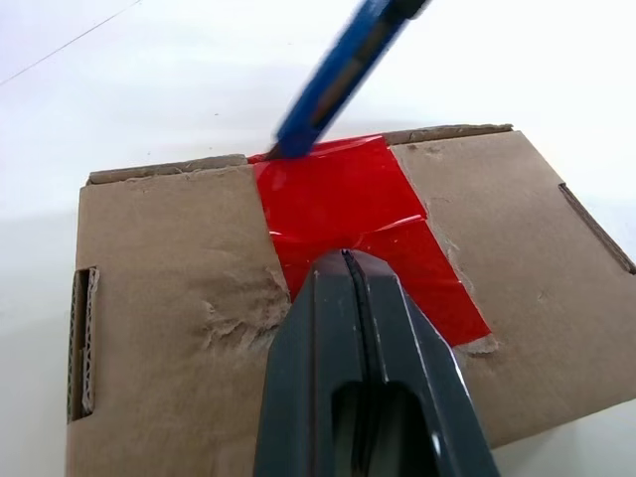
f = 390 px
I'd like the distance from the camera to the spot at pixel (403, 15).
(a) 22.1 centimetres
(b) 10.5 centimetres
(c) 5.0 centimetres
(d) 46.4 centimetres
(b)
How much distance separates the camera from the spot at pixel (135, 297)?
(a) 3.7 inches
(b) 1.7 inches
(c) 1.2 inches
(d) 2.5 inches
(a)
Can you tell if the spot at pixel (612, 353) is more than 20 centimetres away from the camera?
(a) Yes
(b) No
(b)
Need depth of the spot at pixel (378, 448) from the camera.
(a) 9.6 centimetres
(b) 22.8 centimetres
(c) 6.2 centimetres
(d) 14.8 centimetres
(c)
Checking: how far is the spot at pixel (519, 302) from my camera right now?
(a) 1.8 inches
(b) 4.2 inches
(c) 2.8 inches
(b)
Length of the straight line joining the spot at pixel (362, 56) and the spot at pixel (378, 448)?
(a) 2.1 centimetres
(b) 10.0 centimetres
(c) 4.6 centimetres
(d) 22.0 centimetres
(b)
